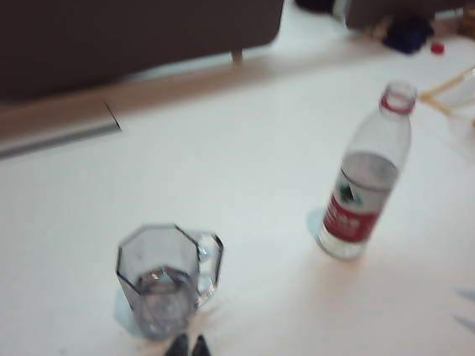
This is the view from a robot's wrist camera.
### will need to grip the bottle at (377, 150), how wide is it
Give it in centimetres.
My estimate is 6.0 centimetres.

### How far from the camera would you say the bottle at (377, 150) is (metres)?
Looks like 0.395 metres.

